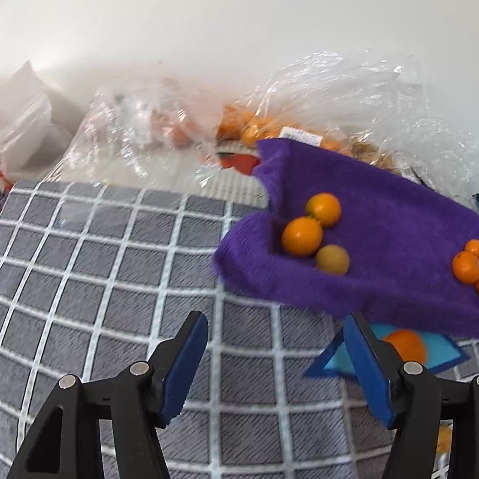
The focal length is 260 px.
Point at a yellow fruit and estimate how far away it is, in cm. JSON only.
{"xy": [331, 257], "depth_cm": 20.3}
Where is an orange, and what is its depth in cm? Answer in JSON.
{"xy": [302, 235], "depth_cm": 20.6}
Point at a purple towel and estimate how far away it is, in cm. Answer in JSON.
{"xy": [400, 231], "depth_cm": 28.7}
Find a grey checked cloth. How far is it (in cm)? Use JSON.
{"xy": [81, 294], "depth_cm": 15.3}
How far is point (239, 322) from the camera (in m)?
0.176
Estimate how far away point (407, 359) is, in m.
0.154
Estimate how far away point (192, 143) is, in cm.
24.7
